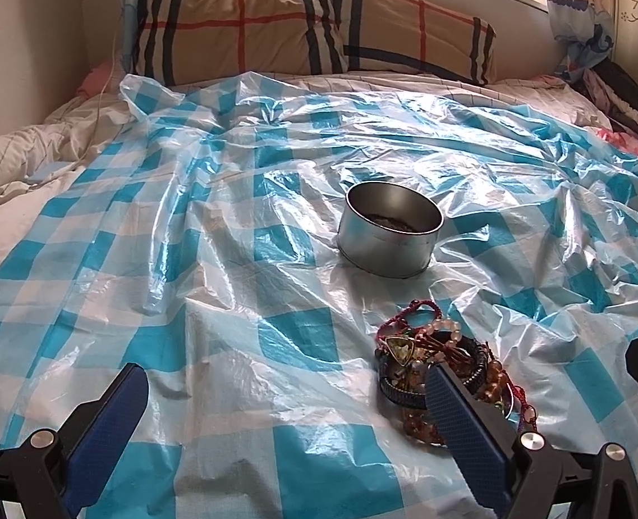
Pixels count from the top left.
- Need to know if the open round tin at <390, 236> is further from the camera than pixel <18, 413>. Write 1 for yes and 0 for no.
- 1
